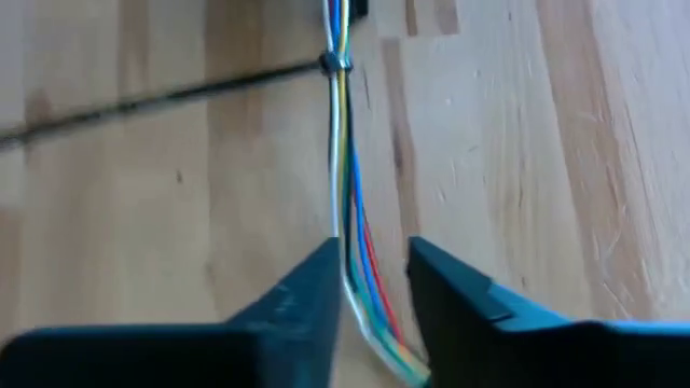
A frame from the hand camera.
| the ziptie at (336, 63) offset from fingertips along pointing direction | 9.4 centimeters |
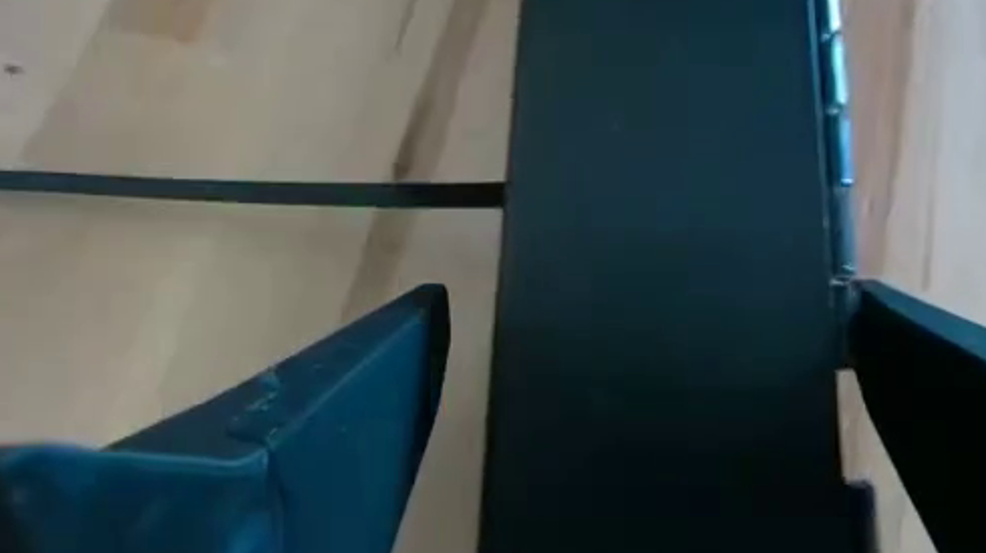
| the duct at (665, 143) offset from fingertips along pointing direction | 0.7 centimeters |
